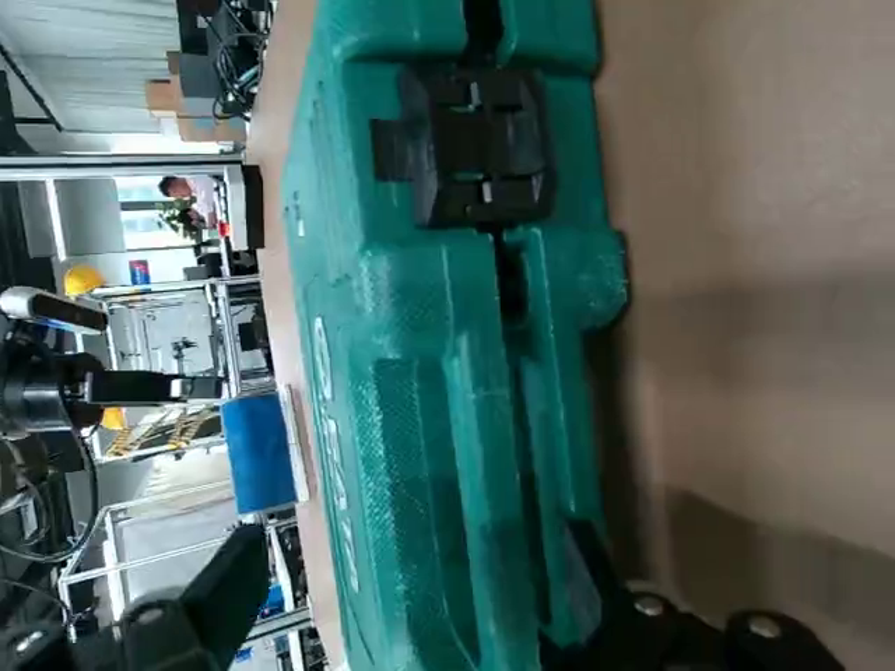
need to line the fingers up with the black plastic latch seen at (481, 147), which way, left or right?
Right.
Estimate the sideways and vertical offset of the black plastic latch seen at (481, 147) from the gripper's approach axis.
0.7 inches right / 4.3 inches up.
